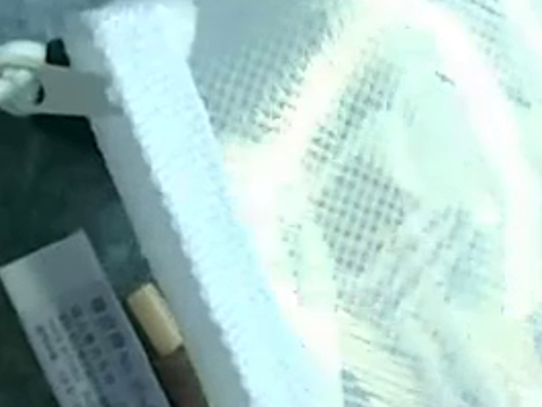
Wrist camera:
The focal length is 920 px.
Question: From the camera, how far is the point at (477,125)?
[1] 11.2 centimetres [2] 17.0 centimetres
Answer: [2]

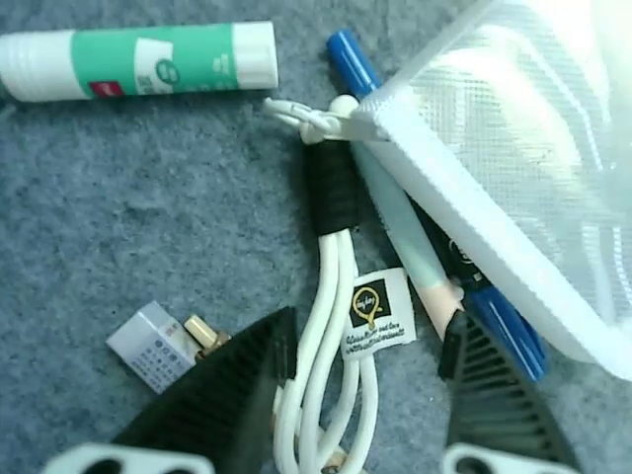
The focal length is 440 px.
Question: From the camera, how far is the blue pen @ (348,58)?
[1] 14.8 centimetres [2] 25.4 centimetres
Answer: [1]

